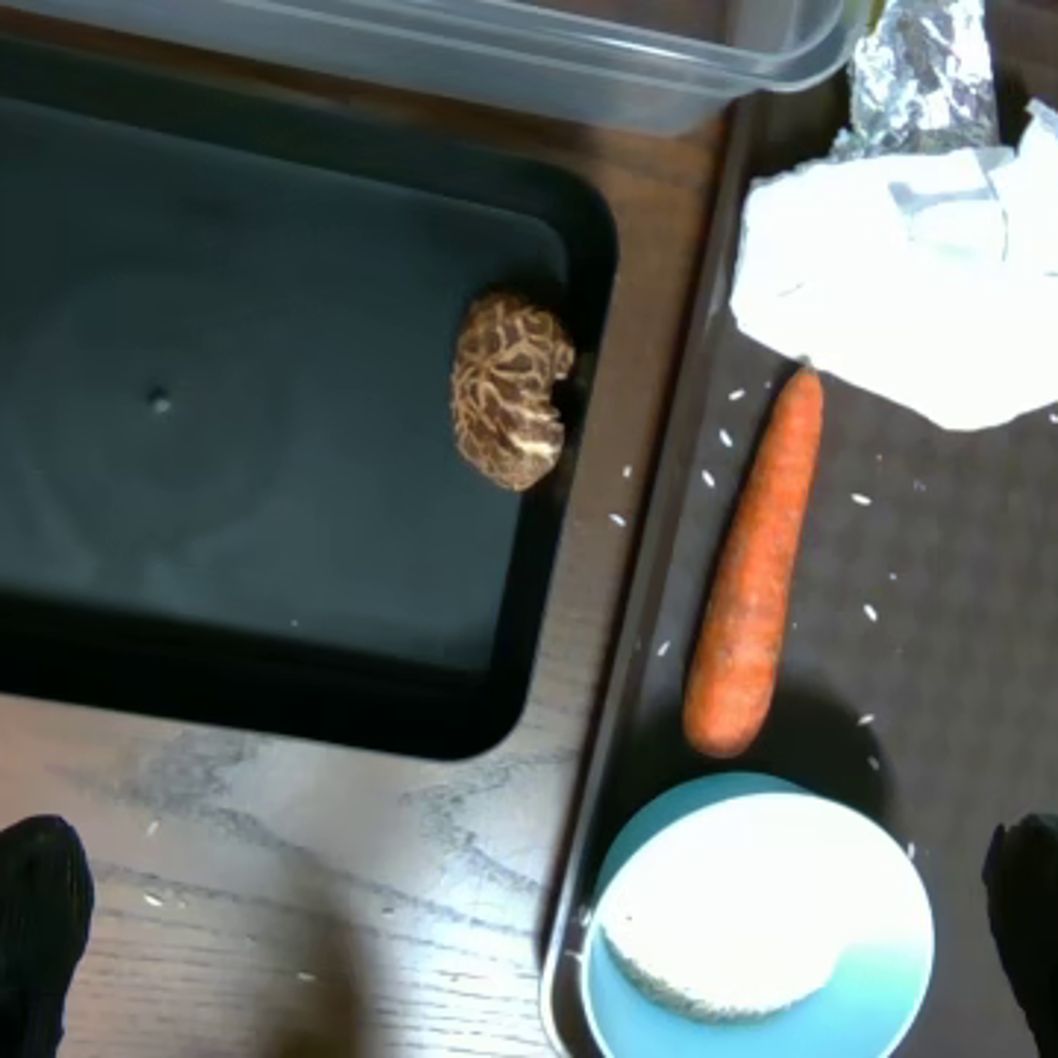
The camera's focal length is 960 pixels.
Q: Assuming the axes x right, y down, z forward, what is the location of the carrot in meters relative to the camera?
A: [0.066, 0.032, 0.318]
